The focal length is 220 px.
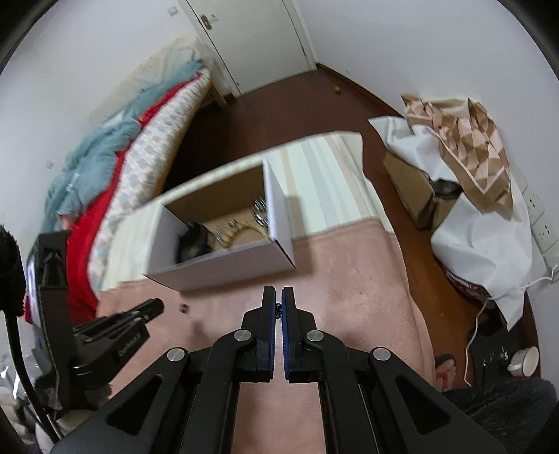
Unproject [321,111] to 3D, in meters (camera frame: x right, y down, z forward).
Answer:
(0.286, -0.827, 1.225)

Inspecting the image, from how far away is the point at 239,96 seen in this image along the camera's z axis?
1916mm

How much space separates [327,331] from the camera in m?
0.200

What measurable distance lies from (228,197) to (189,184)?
181 mm

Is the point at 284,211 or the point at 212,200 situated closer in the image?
the point at 284,211

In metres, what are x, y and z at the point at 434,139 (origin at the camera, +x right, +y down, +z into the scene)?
(0.515, -0.322, 0.516)

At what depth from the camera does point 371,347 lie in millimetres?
176

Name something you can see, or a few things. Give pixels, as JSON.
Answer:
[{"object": "patterned paper bag", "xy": [468, 153]}]

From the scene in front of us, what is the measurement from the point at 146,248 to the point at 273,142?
1032 millimetres

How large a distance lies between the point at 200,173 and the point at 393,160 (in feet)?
3.647

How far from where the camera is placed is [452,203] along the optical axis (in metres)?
0.453

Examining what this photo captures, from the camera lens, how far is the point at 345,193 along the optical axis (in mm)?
278

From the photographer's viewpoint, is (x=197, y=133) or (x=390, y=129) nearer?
(x=390, y=129)

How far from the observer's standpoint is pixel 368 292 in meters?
0.206

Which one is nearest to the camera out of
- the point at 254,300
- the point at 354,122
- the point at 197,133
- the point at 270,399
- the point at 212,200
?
the point at 270,399

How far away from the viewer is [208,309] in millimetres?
259

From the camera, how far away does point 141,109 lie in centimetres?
137.2

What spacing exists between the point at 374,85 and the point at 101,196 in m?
1.478
